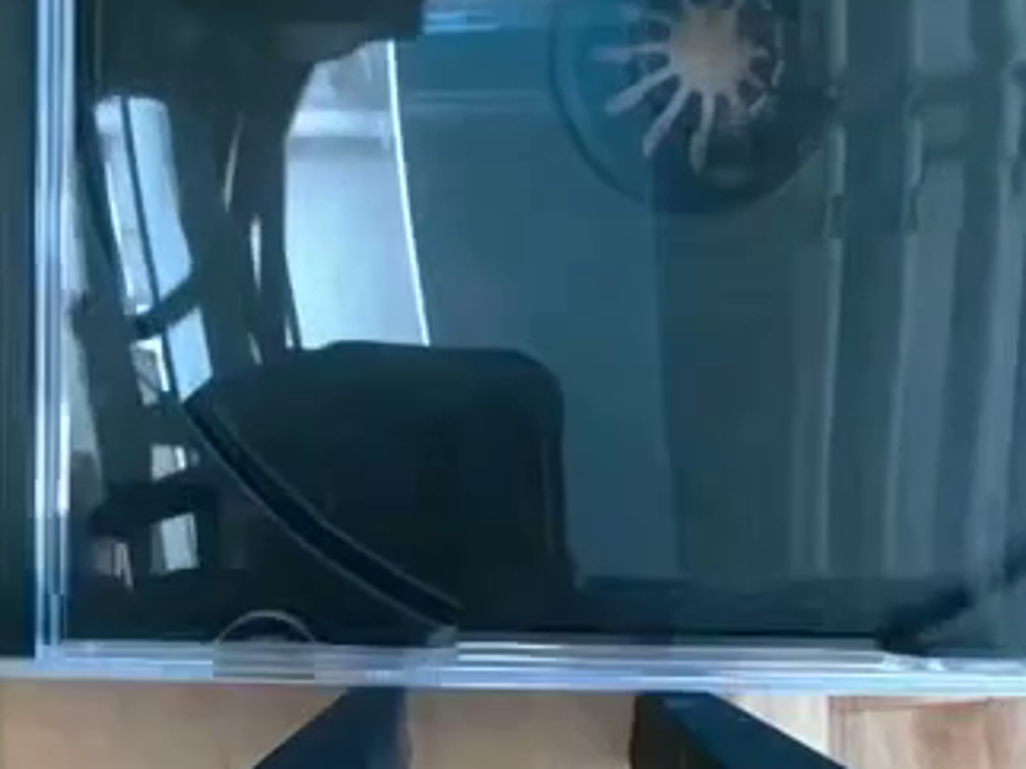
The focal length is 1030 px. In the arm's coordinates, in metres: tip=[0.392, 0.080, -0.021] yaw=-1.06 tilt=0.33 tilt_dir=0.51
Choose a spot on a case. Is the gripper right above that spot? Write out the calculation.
Case: pixel (560, 322)
Spot straight below the gripper: (534, 708)
Gap right in the picture ≈ 0.000 m
Gap up in the picture ≈ 0.038 m
Picture right, in the arm's axes = (cos(yaw), sin(yaw)) = (cos(-1.06), sin(-1.06)) = (0.489, -0.872)
Picture up, in the arm's axes = (-sin(yaw), cos(yaw)) = (0.872, 0.489)
Move = gap right × picture right + gap up × picture up = 0.000 × (0.489, -0.872) + 0.038 × (0.872, 0.489) = (0.033, 0.019) m
Target = tip + move = (0.392, 0.080) + (0.033, 0.019) = (0.425, 0.099) m
Distance to move = √(0.033² + 0.019²) = 0.038 m
Lined up (within 0.02 m)? 0.038 ≥ 0.02, so no
